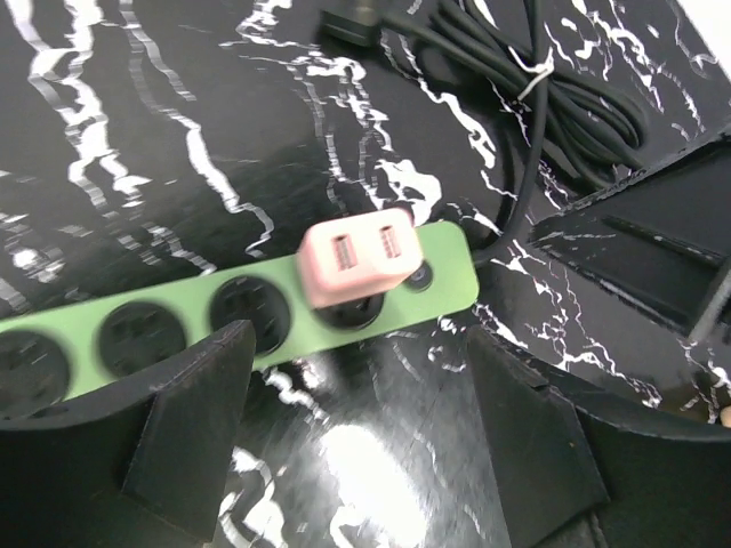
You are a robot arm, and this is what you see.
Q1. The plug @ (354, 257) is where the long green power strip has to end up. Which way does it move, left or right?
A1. right

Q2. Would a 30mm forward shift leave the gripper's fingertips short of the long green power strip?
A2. no

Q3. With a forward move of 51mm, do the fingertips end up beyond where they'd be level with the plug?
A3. yes

